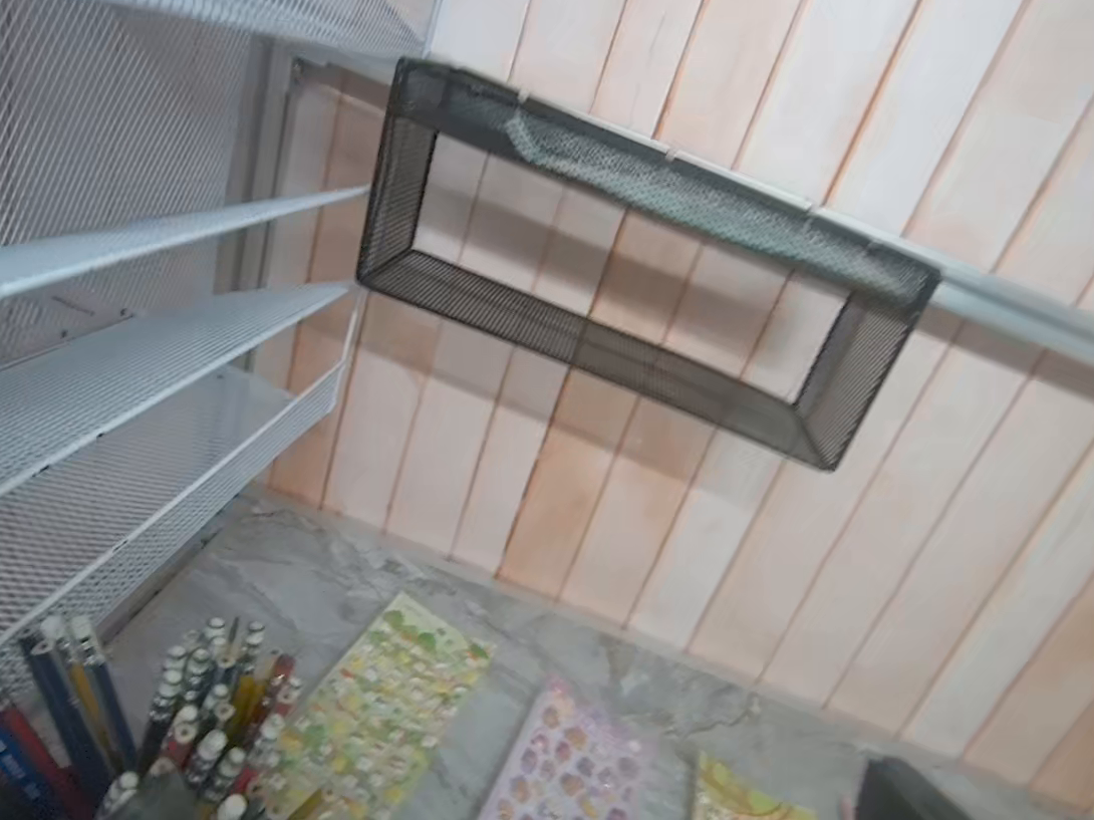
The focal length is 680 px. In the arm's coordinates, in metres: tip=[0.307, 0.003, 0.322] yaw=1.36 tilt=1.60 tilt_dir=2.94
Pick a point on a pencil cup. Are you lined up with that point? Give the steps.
Pencil cup: pixel (71, 785)
Going straight down, the gripper lands: below the image
Gap right in the image: about -0.109 m
Gap up in the image: about 0.086 m
Image right, in the arm's axes = (cos(yaw), sin(yaw)) = (cos(1.36), sin(1.36)) = (0.209, 0.978)
Image up, in the arm's axes = (-sin(yaw), cos(yaw)) = (-0.978, 0.209)
Move = gap right * image right + gap up * image up = -0.109 * (0.209, 0.978) + 0.086 * (-0.978, 0.209) = (-0.107, -0.089) m
Goal = tip + move = (0.307, 0.003) + (-0.107, -0.089) = (0.200, -0.086) m
Length of the move = sqrt((-0.107)^2 + (-0.089)^2) = 0.139 m
Lined up (within 0.02 m)? 0.139 >= 0.02, so no
